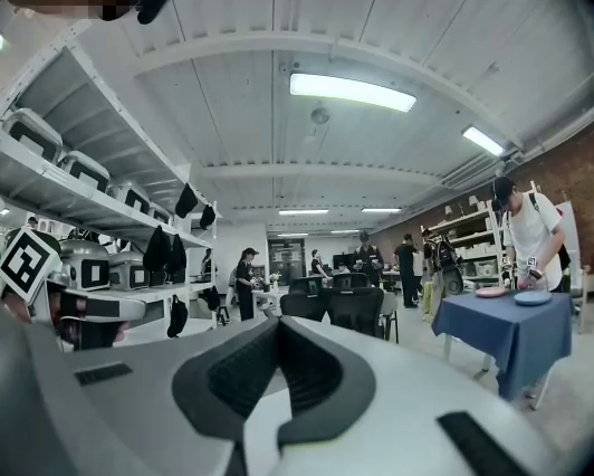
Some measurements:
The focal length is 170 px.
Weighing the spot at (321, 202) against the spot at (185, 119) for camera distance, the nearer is the spot at (185, 119).
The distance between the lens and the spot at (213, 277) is one hundred seventy-three centimetres.
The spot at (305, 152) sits two hundred fifty-two centimetres from the camera.
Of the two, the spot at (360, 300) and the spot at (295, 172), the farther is the spot at (295, 172).
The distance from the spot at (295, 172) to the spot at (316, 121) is one hundred thirty-six centimetres.
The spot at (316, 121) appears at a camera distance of one hundred forty-five centimetres.
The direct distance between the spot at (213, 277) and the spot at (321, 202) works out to three hundred sixty-two centimetres.
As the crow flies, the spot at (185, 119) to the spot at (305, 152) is one hundred seventy-eight centimetres.
